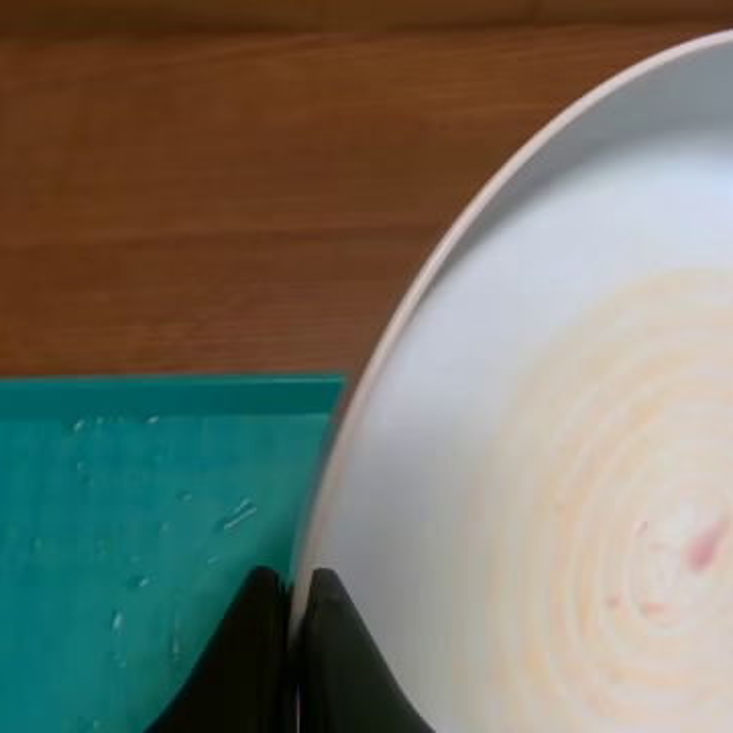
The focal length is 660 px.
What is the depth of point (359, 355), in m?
0.347
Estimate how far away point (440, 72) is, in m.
0.433
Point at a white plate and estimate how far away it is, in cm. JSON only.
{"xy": [622, 528], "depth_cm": 12.4}
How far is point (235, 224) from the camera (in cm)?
37.9
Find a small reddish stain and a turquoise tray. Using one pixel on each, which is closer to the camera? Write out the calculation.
Small reddish stain: pixel (703, 548), depth: about 12.9 cm
Turquoise tray: pixel (7, 532), depth: about 30.2 cm
Comparison: 12.9 < 30.2
Closer to the camera: small reddish stain
